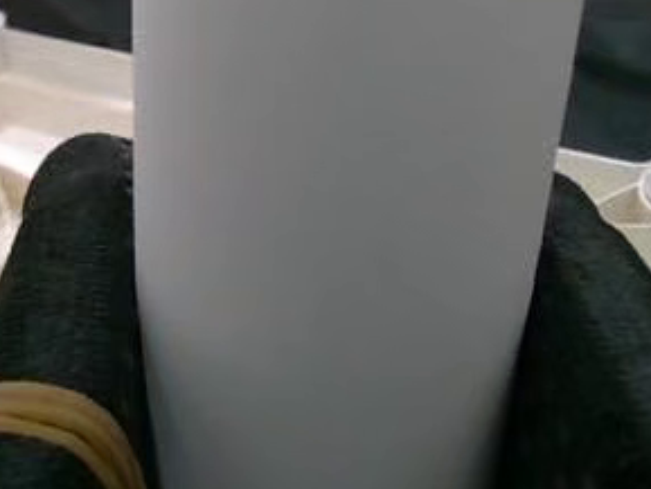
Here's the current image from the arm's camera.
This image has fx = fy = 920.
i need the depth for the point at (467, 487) 7.4 centimeters
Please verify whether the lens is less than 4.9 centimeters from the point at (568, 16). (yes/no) no
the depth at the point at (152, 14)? 6.0 centimeters
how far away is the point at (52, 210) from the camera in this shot 7.6 centimeters
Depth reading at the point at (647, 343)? 6.6 centimeters
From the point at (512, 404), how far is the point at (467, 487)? 0.7 centimeters
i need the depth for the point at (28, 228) 7.6 centimeters
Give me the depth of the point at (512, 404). 7.5 centimeters
